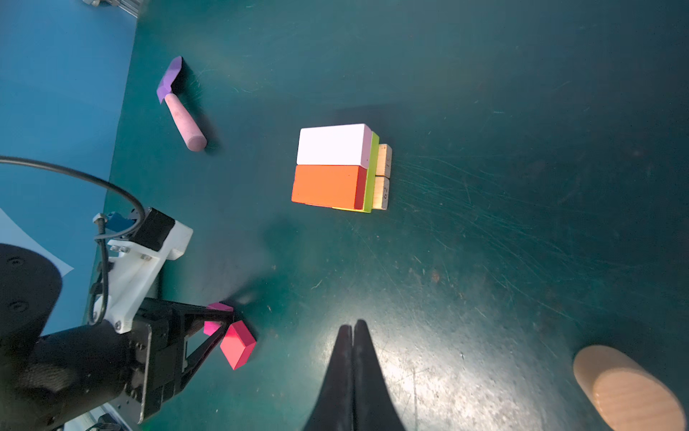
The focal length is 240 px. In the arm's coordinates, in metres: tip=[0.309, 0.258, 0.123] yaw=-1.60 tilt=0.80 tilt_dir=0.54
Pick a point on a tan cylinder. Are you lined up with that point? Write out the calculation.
Tan cylinder: pixel (635, 403)
Going straight down, the gripper lands at: (412, 290)
Offset right in the image ≈ 0.105 m
Offset up in the image ≈ -0.035 m
Image right, in the arm's axes = (cos(yaw), sin(yaw)) = (cos(-1.60), sin(-1.60)) = (-0.029, -1.000)
Image up, in the arm's axes = (-sin(yaw), cos(yaw)) = (1.000, -0.029)
Move = offset right * image right + offset up * image up = 0.105 * (-0.029, -1.000) + (-0.035) * (1.000, -0.029) = (-0.038, -0.104) m
Goal = tip + move = (0.309, 0.258) + (-0.038, -0.104) = (0.271, 0.154) m
Length of the move = sqrt((-0.038)^2 + (-0.104)^2) = 0.111 m
Lined up (within 0.02 m)? 0.111 >= 0.02, so no
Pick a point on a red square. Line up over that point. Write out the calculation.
Red square: pixel (238, 344)
Going straight down, the gripper lands at: (412, 290)
Offset right in the image ≈ -0.182 m
Offset up in the image ≈ -0.062 m
Image right, in the arm's axes = (cos(yaw), sin(yaw)) = (cos(-1.60), sin(-1.60)) = (-0.029, -1.000)
Image up, in the arm's axes = (-sin(yaw), cos(yaw)) = (1.000, -0.029)
Move = offset right * image right + offset up * image up = -0.182 * (-0.029, -1.000) + (-0.062) * (1.000, -0.029) = (-0.057, 0.184) m
Goal = tip + move = (0.309, 0.258) + (-0.057, 0.184) = (0.252, 0.442) m
Length of the move = sqrt((-0.057)^2 + 0.184^2) = 0.193 m
Lined up already (within 0.02 m)? 0.193 >= 0.02, so no
